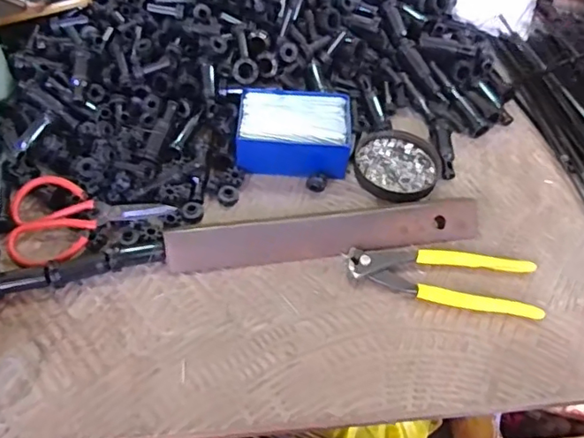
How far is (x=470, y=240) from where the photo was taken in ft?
1.703

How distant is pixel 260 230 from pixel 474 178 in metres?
0.235

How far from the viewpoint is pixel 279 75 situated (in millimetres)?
573

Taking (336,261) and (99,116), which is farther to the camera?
(99,116)

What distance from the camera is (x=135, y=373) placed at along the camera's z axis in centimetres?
42.4

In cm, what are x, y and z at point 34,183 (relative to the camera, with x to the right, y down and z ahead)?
(-23.6, -3.3, 50.9)

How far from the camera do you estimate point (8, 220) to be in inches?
19.30

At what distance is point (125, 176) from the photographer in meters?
0.506

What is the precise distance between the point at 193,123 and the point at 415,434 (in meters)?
0.835

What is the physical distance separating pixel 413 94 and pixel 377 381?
334 mm

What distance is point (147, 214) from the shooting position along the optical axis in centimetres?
49.5

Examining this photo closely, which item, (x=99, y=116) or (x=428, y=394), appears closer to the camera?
(x=428, y=394)

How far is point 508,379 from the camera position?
0.436 meters

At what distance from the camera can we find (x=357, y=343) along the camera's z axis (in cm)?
45.0

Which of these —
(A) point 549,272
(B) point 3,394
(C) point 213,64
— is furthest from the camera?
(C) point 213,64

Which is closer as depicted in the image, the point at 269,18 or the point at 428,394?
the point at 428,394

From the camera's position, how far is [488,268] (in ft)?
1.652

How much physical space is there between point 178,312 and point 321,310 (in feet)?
0.391

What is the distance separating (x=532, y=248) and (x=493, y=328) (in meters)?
0.099

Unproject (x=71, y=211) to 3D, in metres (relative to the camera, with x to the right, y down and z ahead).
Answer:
(-0.197, -0.007, 0.496)

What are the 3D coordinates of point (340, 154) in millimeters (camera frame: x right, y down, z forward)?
(47, -62, 537)

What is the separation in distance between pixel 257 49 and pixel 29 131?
23.8cm

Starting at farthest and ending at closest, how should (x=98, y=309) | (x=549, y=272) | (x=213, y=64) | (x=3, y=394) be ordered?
(x=213, y=64) > (x=549, y=272) > (x=98, y=309) > (x=3, y=394)
